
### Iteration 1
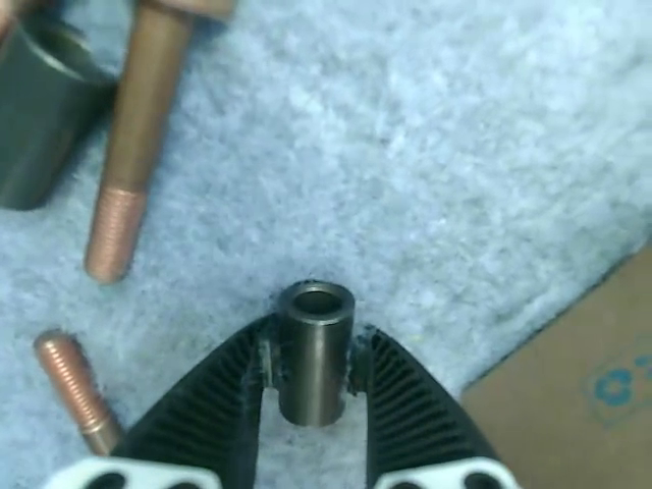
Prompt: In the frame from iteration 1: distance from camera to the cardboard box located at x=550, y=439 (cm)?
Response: Approx. 9.4 cm


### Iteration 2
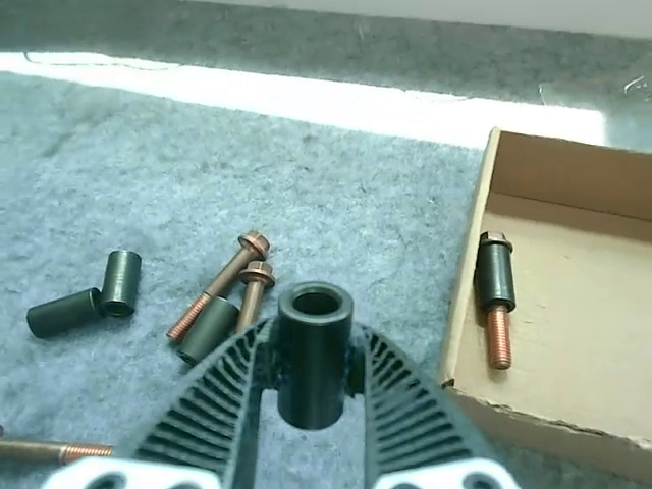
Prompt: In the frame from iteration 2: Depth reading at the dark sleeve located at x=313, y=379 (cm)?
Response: Approx. 11.4 cm

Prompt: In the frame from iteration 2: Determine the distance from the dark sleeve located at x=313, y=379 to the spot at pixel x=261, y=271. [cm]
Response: Approx. 14.0 cm

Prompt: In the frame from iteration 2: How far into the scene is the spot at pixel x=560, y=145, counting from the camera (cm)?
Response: Approx. 25.1 cm

